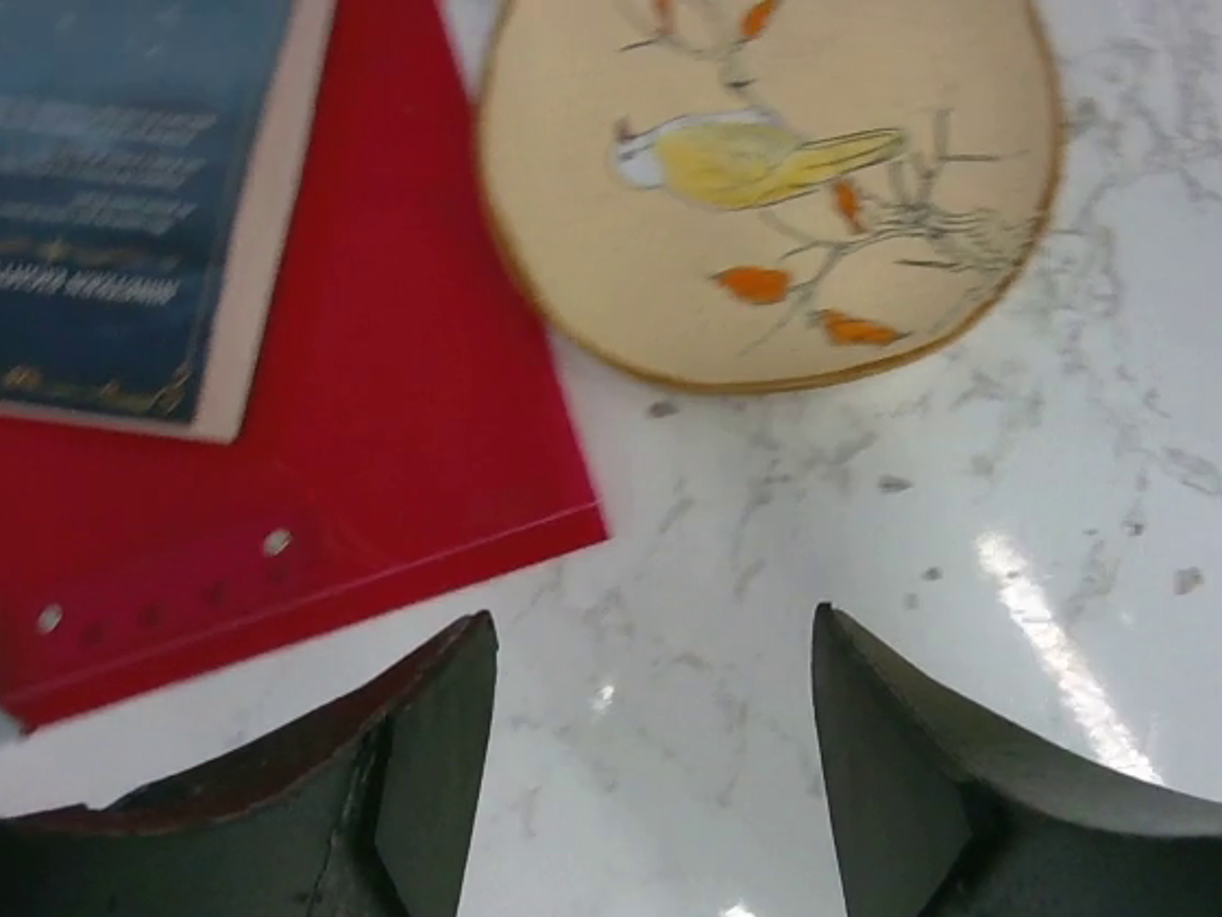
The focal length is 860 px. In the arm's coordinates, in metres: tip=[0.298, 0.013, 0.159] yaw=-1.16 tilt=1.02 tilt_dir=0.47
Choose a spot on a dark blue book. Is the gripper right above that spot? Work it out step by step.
Dark blue book: at (131, 131)
Going straight down, the gripper lands at: (696, 638)
Error right in the picture ≈ -0.202 m
Error up in the picture ≈ 0.184 m
Picture right, in the arm's axes = (cos(yaw), sin(yaw)) = (cos(-1.16), sin(-1.16)) = (0.399, -0.917)
Picture up, in the arm's axes = (-sin(yaw), cos(yaw)) = (0.917, 0.399)
Move = error right × picture right + error up × picture up = -0.202 × (0.399, -0.917) + 0.184 × (0.917, 0.399) = (0.088, 0.259) m
Goal = tip + move = (0.298, 0.013) + (0.088, 0.259) = (0.386, 0.272) m
Distance to move = √(0.088² + 0.259²) = 0.274 m
Lined up (within 0.02 m)? 0.274 ≥ 0.02, so no
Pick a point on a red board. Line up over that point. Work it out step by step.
Red board: at (401, 469)
Going straight down, the gripper lands at: (696, 638)
Error right in the picture ≈ -0.104 m
Error up in the picture ≈ 0.060 m
Picture right, in the arm's axes = (cos(yaw), sin(yaw)) = (cos(-1.16), sin(-1.16)) = (0.399, -0.917)
Picture up, in the arm's axes = (-sin(yaw), cos(yaw)) = (0.917, 0.399)
Move = error right × picture right + error up × picture up = -0.104 × (0.399, -0.917) + 0.060 × (0.917, 0.399) = (0.014, 0.119) m
Goal = tip + move = (0.298, 0.013) + (0.014, 0.119) = (0.312, 0.132) m
Distance to move = √(0.014² + 0.119²) = 0.120 m
Already lined up (within 0.02 m)? 0.120 ≥ 0.02, so no
